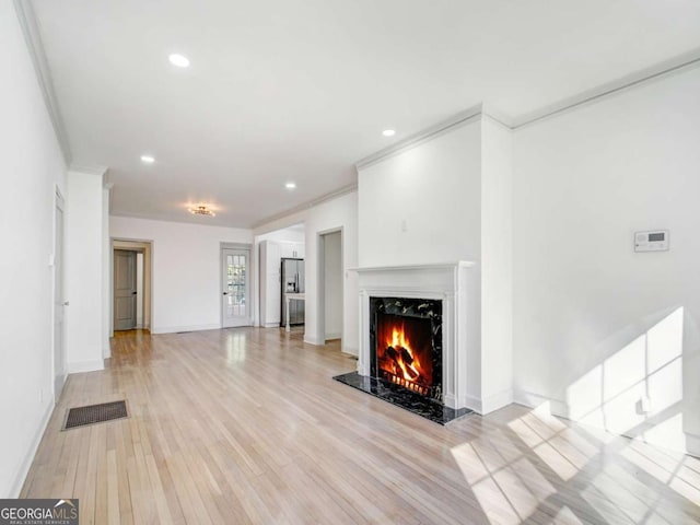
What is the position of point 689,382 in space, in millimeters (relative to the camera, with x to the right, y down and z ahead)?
(2383, 840, 2389)

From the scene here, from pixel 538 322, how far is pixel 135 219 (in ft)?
27.5

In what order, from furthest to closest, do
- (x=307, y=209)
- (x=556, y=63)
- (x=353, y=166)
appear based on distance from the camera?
(x=307, y=209) → (x=353, y=166) → (x=556, y=63)

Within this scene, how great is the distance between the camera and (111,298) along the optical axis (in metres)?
7.63

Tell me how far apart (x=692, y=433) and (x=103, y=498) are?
12.5ft

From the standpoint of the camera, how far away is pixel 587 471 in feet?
7.14

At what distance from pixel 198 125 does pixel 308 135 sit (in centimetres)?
112

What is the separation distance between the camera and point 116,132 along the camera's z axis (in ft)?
12.0

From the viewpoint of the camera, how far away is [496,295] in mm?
3248

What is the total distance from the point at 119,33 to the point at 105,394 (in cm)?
351

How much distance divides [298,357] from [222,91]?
3.95 metres

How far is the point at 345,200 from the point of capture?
5855 mm

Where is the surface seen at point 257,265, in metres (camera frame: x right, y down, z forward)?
(-2.56, 0.08, 9.45)

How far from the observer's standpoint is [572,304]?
2.99 meters

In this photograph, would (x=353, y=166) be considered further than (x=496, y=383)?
Yes

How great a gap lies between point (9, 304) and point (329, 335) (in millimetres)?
5516

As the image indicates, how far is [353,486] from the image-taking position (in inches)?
80.5

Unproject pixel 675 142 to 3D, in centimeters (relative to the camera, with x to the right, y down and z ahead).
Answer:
(237, -87, 248)

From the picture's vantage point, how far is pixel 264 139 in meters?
3.81

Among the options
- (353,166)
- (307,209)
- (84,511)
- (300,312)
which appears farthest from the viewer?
(300,312)

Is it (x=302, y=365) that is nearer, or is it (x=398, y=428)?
(x=398, y=428)

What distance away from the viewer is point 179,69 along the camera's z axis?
8.42 ft

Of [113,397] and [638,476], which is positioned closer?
[638,476]
